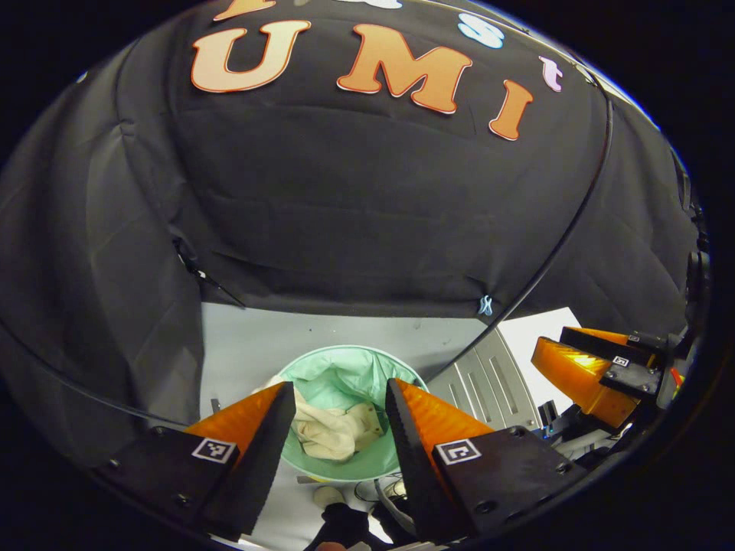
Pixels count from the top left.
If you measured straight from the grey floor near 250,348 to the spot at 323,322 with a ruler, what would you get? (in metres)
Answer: 0.359 metres.
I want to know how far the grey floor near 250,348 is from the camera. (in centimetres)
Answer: 91.3 centimetres.
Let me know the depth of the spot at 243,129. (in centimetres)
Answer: 48.6 centimetres.
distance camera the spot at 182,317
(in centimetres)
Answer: 75.1 centimetres.
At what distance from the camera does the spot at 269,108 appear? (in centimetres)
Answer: 45.9 centimetres.
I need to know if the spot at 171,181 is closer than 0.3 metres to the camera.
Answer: No.
